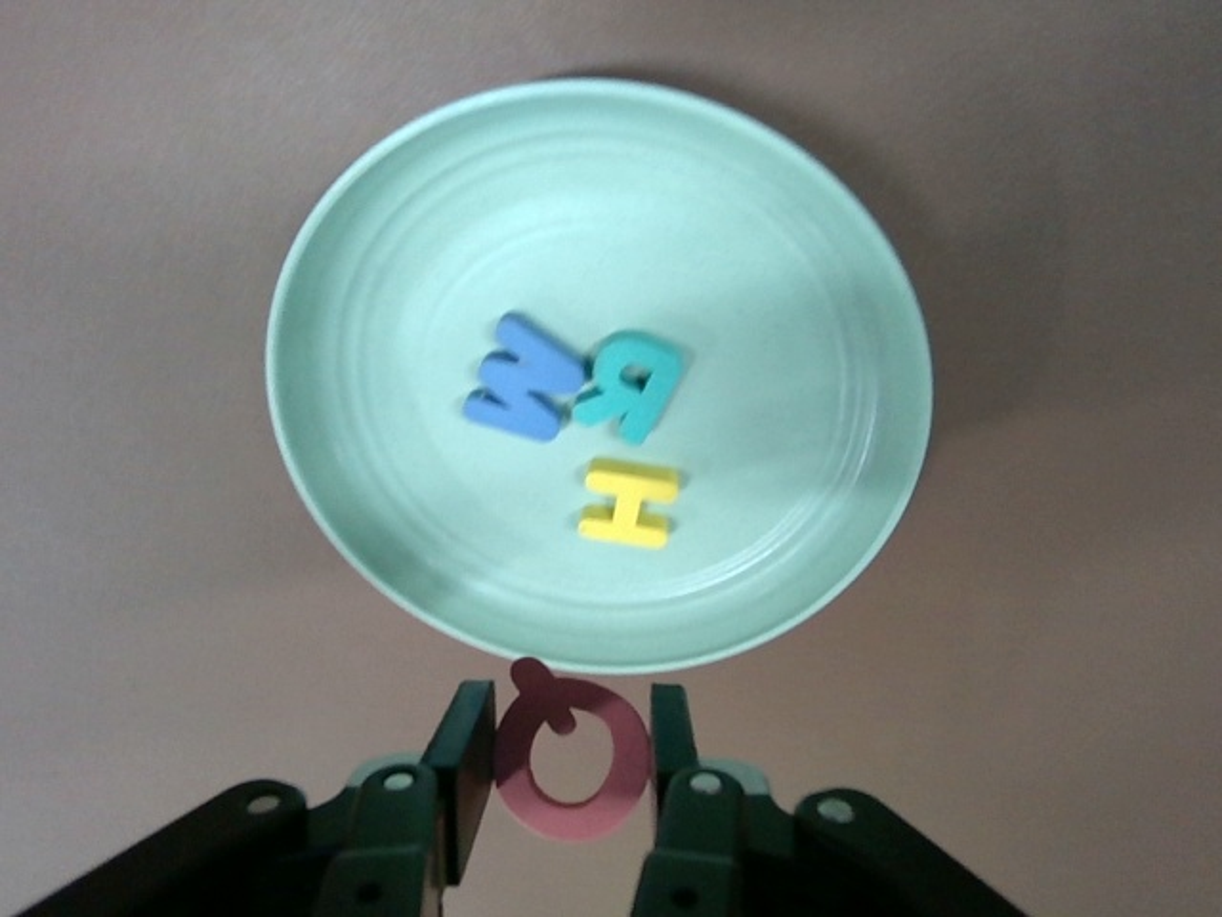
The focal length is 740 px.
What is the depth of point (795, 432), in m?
0.242
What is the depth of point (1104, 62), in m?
0.187
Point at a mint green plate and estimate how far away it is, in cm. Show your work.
Pixel: (384, 230)
Opposite edges: (266, 378), (930, 378)
Size in pixels = 930 - 266 = 664 px
True size ~ 19.4 cm
Distance from the camera = focal length * true size / size in pixels = 740 * 19.4 / 664 = 21.6 cm
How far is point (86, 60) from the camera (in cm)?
20.4
